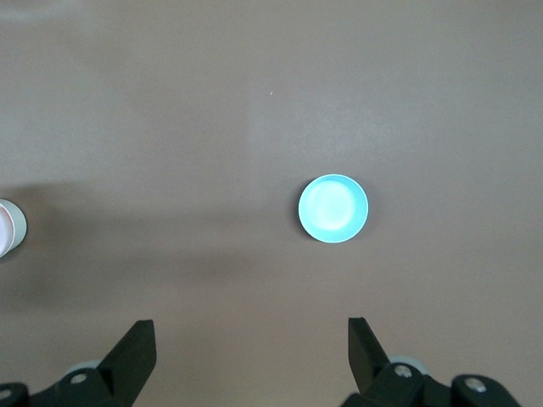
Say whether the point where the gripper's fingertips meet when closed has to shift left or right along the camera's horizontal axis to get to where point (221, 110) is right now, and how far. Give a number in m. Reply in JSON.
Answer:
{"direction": "left", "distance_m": 0.085}

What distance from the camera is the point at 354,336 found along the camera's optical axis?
5.35 inches

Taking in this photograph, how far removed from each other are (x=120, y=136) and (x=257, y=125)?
0.256 metres

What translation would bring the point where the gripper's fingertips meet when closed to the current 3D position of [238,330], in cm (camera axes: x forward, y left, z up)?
(47.6, 5.7, -18.5)

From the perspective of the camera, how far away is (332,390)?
647 mm

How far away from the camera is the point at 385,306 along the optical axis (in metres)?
0.628

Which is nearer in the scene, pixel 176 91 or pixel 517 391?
pixel 176 91

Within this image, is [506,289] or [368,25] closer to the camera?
[368,25]

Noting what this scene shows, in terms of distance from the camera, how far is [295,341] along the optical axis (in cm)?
63.9

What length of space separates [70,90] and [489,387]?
2.365ft

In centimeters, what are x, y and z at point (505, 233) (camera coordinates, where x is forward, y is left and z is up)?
(60.8, -43.3, -5.4)

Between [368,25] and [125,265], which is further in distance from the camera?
[125,265]

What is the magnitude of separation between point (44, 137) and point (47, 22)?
0.207 meters

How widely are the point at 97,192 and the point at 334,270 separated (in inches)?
18.71

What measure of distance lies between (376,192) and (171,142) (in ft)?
1.278

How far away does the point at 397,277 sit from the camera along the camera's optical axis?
0.622 m

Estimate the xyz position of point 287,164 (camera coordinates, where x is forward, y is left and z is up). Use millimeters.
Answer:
(606, -25, 75)

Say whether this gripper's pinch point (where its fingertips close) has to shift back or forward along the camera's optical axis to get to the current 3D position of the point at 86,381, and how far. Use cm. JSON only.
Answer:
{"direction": "back", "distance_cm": 6.1}

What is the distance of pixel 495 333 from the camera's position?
628mm

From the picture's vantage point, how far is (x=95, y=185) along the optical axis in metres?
0.619

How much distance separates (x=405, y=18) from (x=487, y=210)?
14.91 inches

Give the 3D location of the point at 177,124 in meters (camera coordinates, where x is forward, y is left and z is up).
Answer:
(0.603, 0.176, 0.149)

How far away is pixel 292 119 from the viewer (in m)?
0.597

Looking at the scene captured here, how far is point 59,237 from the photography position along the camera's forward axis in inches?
24.83

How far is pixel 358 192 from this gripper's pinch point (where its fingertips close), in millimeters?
450
